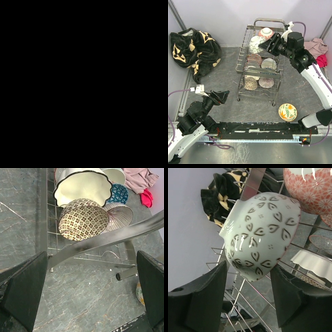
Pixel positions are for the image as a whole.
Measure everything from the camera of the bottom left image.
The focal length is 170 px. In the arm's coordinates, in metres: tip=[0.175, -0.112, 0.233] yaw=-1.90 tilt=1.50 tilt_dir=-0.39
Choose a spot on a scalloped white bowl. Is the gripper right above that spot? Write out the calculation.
Scalloped white bowl: pixel (82, 184)
Spot straight below the gripper: (10, 299)
Gap right in the picture ≈ 0.061 m
Gap up in the picture ≈ 0.240 m
Picture right, in the arm's axes = (cos(yaw), sin(yaw)) = (cos(-1.90), sin(-1.90)) = (-0.323, -0.946)
Picture up, in the arm's axes = (-sin(yaw), cos(yaw)) = (0.946, -0.323)
Move = gap right * picture right + gap up * picture up = 0.061 * (-0.323, -0.946) + 0.240 * (0.946, -0.323) = (0.207, -0.135) m
Goal = tip + move = (0.175, -0.112) + (0.207, -0.135) = (0.382, -0.247) m
Length of the move = sqrt(0.207^2 + (-0.135)^2) = 0.247 m
Lined up (within 0.02 m)? 0.247 >= 0.02, so no
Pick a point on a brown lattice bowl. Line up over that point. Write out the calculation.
Brown lattice bowl: pixel (82, 219)
Spot straight below the gripper: (10, 299)
Gap right in the picture ≈ 0.091 m
Gap up in the picture ≈ 0.175 m
Picture right, in the arm's axes = (cos(yaw), sin(yaw)) = (cos(-1.90), sin(-1.90)) = (-0.323, -0.946)
Picture up, in the arm's axes = (-sin(yaw), cos(yaw)) = (0.946, -0.323)
Move = gap right * picture right + gap up * picture up = 0.091 * (-0.323, -0.946) + 0.175 * (0.946, -0.323) = (0.136, -0.143) m
Goal = tip + move = (0.175, -0.112) + (0.136, -0.143) = (0.311, -0.255) m
Length of the move = sqrt(0.136^2 + (-0.143)^2) = 0.197 m
Lined up already (within 0.02 m)? 0.197 >= 0.02, so no
